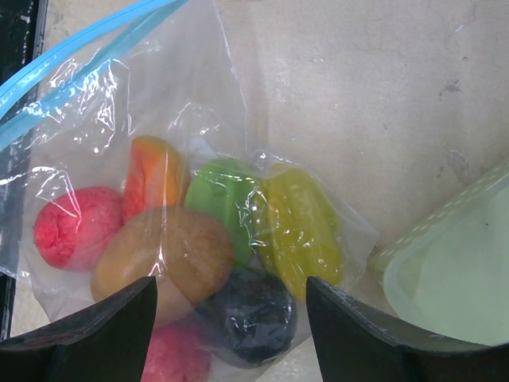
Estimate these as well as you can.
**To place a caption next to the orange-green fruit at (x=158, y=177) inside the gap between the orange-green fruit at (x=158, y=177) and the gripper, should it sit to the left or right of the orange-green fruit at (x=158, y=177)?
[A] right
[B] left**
A

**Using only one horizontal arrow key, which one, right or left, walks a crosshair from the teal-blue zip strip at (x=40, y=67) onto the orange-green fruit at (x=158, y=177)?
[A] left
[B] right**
B

